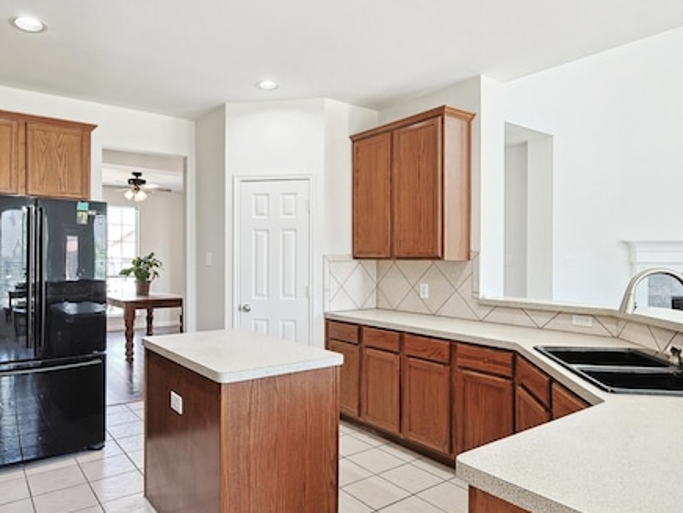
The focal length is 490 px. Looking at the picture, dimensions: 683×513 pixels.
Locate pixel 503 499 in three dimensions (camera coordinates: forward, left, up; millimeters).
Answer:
(1033, -325, -495)

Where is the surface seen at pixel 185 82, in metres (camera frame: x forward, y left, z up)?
(3.53, 1.16, 1.29)

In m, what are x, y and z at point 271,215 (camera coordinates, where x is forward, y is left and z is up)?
(4.05, 0.59, 0.34)

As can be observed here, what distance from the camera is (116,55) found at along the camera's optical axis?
302 cm

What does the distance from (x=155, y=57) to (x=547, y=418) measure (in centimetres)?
302

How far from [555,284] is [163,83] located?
415 centimetres

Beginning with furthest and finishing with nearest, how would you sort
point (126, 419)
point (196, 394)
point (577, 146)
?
point (577, 146)
point (126, 419)
point (196, 394)

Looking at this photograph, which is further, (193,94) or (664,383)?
(193,94)

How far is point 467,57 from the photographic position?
10.8 feet

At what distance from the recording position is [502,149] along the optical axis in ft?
12.7

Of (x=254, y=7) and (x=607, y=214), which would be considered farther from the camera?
(x=607, y=214)

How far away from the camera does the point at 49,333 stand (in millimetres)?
2891

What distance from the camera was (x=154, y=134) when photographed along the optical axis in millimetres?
4304

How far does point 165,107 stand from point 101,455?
2808 mm

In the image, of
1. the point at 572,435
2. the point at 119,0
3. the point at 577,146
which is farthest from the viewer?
the point at 577,146

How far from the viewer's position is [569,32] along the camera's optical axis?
299 cm

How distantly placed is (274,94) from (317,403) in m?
2.67

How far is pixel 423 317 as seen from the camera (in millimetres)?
3803

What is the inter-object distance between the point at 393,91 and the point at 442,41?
92 centimetres

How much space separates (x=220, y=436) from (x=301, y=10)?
2146 mm

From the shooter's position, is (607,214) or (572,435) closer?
(572,435)

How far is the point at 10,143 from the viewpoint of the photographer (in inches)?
123

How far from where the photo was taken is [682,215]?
544 cm
